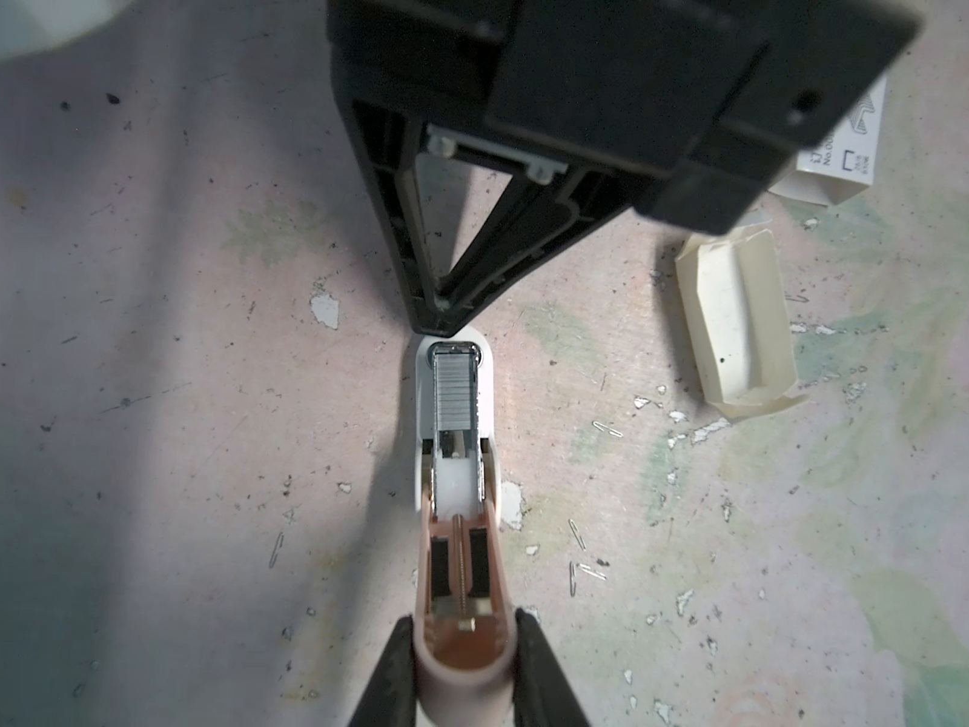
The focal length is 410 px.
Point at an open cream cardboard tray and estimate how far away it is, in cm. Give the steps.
Pixel: (734, 334)
Edge pixels: (689, 332), (787, 313)
Apparent size = sqrt((787 - 689)^2 + (332 - 313)^2) = 100 px
Actual size: about 4.0 cm
Distance from the camera = focal length * actual size / apparent size = 410 * 4.0 / 100 = 16.4 cm
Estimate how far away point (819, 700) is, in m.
0.171
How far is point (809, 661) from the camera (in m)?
0.170
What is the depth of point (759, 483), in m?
0.167
